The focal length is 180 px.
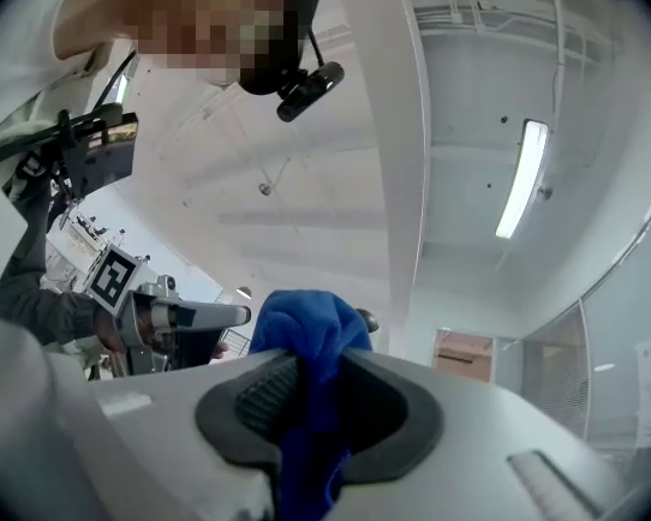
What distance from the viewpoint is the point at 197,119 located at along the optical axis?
217.3cm

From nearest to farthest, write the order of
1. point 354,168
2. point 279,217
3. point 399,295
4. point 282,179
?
point 399,295
point 354,168
point 282,179
point 279,217

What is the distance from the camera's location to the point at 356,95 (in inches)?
59.66

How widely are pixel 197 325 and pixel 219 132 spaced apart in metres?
3.419

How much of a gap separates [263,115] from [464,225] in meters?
3.249

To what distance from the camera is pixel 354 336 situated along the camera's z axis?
0.107m

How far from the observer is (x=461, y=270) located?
2570 millimetres

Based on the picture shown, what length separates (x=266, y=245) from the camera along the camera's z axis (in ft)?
13.550

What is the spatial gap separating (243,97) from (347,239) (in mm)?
2699

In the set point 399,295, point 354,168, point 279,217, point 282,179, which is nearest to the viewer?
point 399,295

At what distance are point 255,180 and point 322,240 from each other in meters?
1.637

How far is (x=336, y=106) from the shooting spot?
167.1cm

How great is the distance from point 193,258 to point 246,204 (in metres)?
2.190

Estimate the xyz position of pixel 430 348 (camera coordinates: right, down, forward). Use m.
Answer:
(1.517, 1.281, 2.277)

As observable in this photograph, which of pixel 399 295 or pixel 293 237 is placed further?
pixel 293 237

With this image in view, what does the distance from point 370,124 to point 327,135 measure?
0.558 m

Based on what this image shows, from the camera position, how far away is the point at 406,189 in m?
0.872

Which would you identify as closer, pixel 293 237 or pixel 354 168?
pixel 354 168

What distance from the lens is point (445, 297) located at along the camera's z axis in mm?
2528

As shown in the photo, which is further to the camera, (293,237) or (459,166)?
(293,237)

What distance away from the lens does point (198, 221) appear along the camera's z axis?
13.601 feet

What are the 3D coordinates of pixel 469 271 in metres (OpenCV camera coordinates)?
(2.326, 0.193, 2.507)

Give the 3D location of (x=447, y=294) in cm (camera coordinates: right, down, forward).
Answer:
(191.0, 54.2, 252.5)
